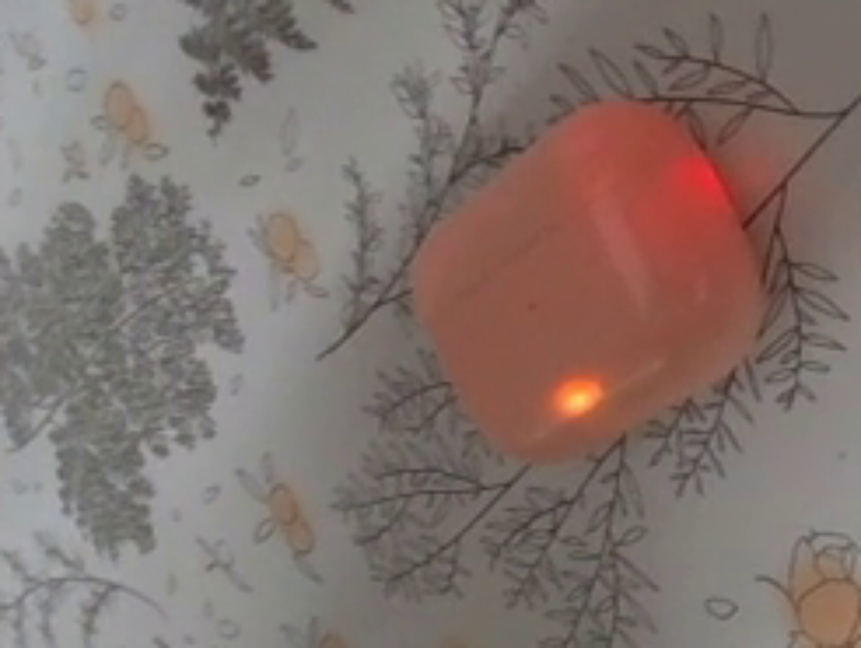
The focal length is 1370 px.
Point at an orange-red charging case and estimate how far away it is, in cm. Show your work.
Location: (582, 281)
Opposite edges: (520, 154), (660, 409)
Span in the image = √((660 - 520)² + (409 - 154)²) = 291 px
Real span ≈ 4.3 cm
Depth = focal length · real span / span in the image = 1370 · 4.3 / 291 = 20.2 cm
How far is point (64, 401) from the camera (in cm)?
36.3
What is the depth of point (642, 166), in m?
0.192
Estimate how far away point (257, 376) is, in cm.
29.9
